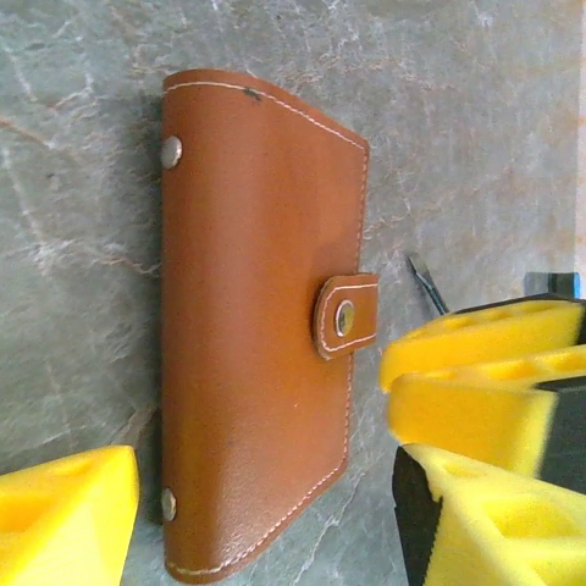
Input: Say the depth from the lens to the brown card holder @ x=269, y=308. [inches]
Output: 4.2
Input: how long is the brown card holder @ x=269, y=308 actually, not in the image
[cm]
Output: 10.5
